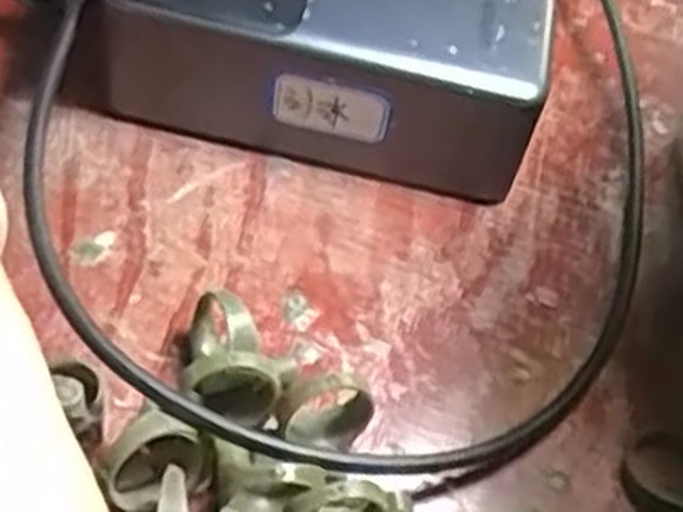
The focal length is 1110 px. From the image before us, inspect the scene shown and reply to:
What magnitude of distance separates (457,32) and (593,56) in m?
0.097

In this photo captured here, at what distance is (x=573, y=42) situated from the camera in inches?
15.78

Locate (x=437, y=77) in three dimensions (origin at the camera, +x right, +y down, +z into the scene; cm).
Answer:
(2.7, -5.1, 31.4)

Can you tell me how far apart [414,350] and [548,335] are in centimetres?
4.1

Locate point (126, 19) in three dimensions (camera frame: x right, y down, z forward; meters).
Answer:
(-0.061, -0.067, 0.319)

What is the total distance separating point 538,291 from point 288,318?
7.6 centimetres

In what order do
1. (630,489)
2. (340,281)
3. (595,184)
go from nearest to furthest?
(630,489)
(340,281)
(595,184)

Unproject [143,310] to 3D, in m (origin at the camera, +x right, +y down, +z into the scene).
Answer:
(-0.054, 0.015, 0.312)

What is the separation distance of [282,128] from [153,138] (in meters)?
0.041

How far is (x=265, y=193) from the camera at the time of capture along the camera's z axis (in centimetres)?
34.0

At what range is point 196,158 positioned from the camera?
0.345 metres

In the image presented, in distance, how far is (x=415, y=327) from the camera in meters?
0.319

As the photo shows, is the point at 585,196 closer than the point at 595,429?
No

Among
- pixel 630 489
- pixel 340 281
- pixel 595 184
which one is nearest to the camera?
pixel 630 489

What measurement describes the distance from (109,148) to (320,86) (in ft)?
0.230

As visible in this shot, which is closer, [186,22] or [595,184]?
[186,22]

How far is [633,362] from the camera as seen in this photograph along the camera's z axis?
0.320 m

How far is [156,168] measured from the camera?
34.0 cm

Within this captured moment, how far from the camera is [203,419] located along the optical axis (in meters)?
0.268

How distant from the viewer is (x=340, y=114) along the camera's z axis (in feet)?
1.068

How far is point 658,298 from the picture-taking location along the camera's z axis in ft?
1.096
